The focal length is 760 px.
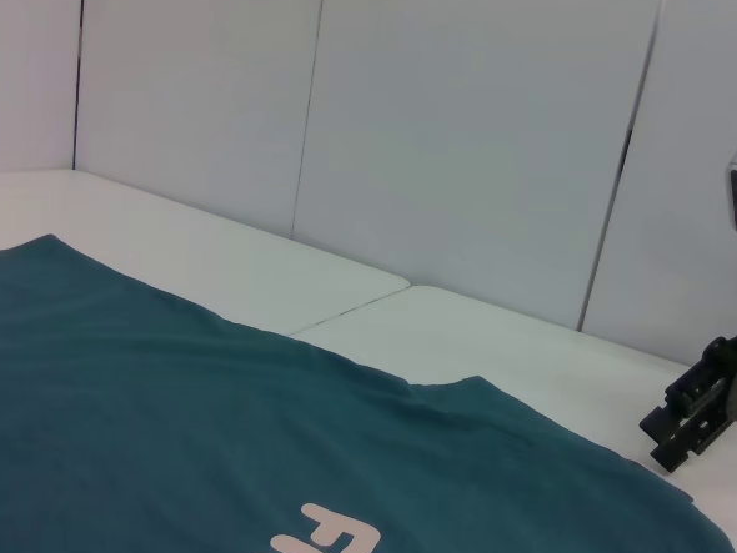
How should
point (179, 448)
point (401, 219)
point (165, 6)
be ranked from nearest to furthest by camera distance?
1. point (179, 448)
2. point (401, 219)
3. point (165, 6)

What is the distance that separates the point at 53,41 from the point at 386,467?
0.867 metres

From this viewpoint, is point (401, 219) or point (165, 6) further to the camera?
point (165, 6)

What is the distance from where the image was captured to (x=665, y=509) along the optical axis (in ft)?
1.561

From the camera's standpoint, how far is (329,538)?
402 millimetres

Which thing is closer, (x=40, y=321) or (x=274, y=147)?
(x=40, y=321)

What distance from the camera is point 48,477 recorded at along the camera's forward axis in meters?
0.412

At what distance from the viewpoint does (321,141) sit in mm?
960

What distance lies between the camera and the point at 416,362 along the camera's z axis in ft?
2.184

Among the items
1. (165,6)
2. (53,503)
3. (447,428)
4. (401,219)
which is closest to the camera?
(53,503)

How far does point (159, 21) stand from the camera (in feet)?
3.418

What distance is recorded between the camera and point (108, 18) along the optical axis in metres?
1.079

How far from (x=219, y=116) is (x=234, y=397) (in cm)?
58.6

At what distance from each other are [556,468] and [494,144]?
442 mm

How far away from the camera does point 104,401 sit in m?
0.501

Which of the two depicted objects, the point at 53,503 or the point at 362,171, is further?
the point at 362,171

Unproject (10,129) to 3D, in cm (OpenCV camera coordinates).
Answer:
(-49.0, -20.2, 104.8)

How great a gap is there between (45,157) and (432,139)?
23.15 inches

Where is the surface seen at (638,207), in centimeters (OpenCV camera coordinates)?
(27.7, -7.1, 78.9)

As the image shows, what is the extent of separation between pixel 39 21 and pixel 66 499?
84.7 centimetres

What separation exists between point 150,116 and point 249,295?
446mm

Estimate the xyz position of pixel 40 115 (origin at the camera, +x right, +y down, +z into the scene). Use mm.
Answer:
(-464, -228, 1082)

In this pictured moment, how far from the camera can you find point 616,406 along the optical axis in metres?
0.651
